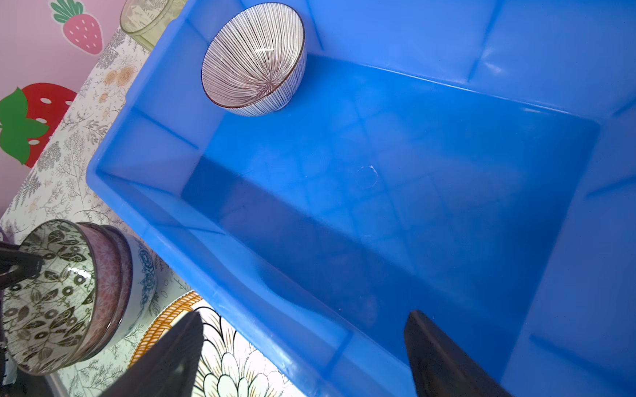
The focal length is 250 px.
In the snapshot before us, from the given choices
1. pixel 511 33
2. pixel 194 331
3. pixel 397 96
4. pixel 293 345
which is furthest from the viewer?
pixel 397 96

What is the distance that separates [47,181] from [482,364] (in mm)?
631

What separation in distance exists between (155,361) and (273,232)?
0.577ft

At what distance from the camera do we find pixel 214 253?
0.188 metres

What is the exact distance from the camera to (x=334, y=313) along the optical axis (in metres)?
0.209

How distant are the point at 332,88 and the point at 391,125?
0.076 meters

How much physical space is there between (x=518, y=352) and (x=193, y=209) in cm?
30.3

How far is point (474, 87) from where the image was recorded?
21.6 cm

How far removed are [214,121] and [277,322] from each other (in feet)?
0.784

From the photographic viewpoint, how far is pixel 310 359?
126mm

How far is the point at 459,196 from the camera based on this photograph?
0.669 feet

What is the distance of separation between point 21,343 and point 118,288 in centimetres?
9.7

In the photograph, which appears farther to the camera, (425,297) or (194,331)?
(425,297)

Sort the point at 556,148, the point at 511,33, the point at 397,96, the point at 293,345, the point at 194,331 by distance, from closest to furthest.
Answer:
the point at 194,331 → the point at 293,345 → the point at 511,33 → the point at 556,148 → the point at 397,96

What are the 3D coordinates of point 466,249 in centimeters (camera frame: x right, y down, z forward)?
(11.1, 3.5, 19.4)

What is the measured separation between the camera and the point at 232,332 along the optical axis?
0.724 ft

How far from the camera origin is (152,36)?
258 millimetres

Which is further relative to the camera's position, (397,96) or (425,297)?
(397,96)

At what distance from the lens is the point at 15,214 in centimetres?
40.0

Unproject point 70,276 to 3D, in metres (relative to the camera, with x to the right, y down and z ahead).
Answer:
(-0.258, 0.076, 0.244)

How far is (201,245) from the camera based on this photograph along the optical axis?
0.613 feet

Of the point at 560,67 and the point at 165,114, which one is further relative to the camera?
the point at 165,114

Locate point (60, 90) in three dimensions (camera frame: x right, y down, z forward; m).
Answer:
(-0.522, -0.205, 0.457)
